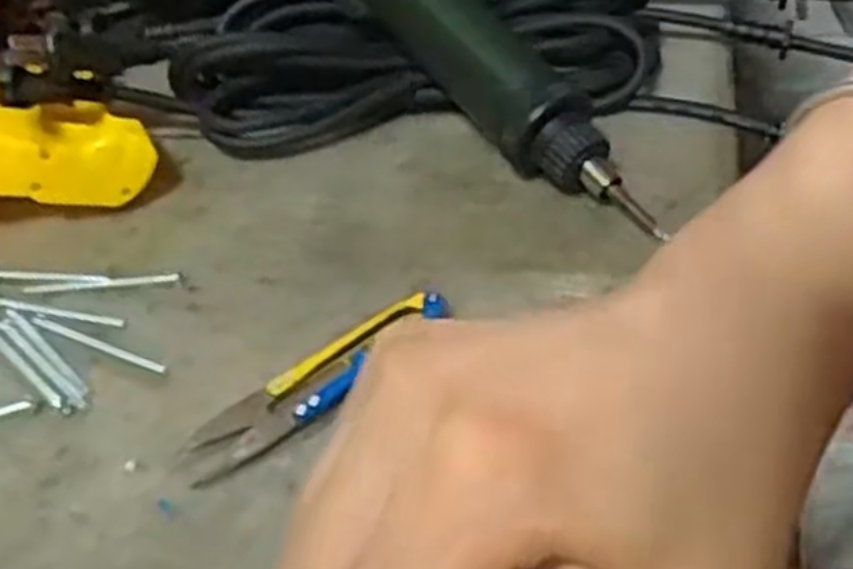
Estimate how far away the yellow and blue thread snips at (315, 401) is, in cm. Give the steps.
Edge pixels: (185, 471), (447, 300)
Real size ≈ 10.5 cm
Size in pixels = √((447 − 185)² + (471 − 300)²) = 313 px
Focal length ≈ 1020 px
Depth = focal length × real size / size in pixels = 1020 × 10.5 / 313 = 34.2 cm
